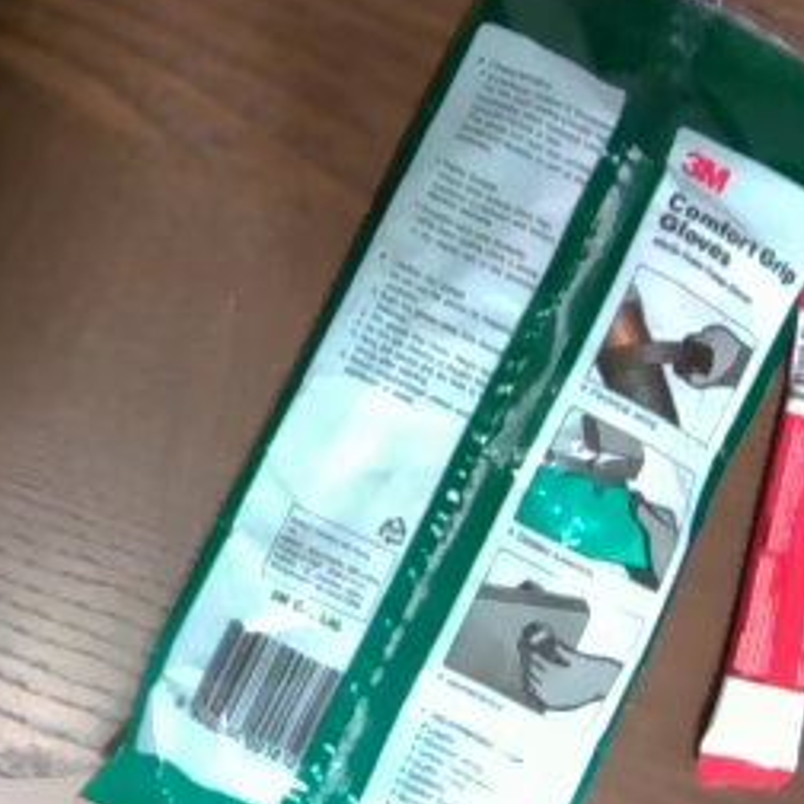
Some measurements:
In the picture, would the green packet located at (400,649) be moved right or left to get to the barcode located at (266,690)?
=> left
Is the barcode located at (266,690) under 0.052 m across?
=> yes
